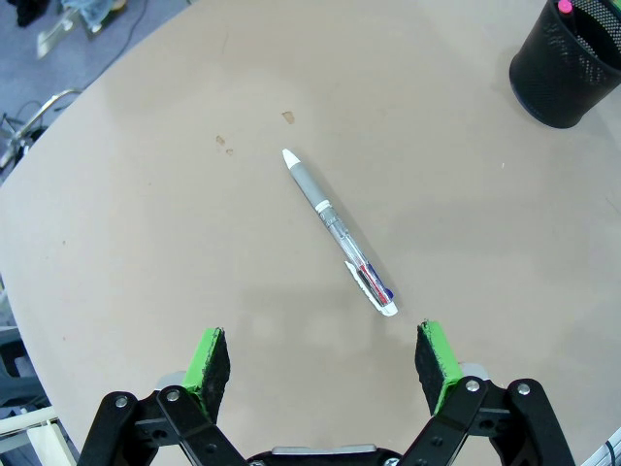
<question>the spot at pixel (116, 232) further from lens than the pen holder located at (568, 61)
True or false?</question>
<answer>True.</answer>
<question>In this picture, how far from the camera is the spot at pixel (107, 143)? Measure in mm. Reply in plain English.</question>
<answer>That's 285 millimetres.</answer>
<question>Is the spot at pixel (17, 261) nearer the camera than the spot at pixel (402, 390), or is it the reverse? Reply in plain English.</question>
<answer>The spot at pixel (402, 390), I think.</answer>
<question>What's the depth of the spot at pixel (277, 201) in this frame? Measure in mm. Reply in plain English.</question>
<answer>Roughly 255 millimetres from the viewpoint.</answer>
